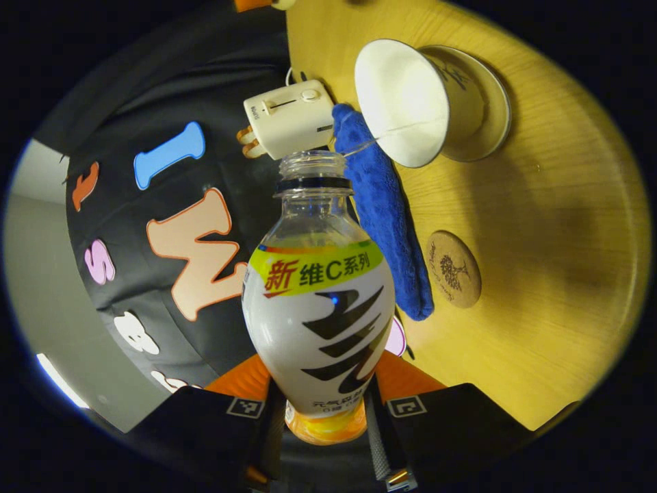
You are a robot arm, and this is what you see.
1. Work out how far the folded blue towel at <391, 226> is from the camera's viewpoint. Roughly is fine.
34 cm
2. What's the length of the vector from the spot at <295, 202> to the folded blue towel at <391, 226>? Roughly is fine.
28 cm
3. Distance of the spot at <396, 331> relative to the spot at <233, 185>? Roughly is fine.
74 cm
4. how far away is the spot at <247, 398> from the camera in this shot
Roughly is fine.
7 cm
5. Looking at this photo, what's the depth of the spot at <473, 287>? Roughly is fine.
23 cm
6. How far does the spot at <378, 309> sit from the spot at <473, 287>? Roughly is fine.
23 cm
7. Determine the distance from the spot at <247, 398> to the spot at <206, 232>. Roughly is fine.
66 cm
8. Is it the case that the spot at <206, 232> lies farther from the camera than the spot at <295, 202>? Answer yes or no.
Yes
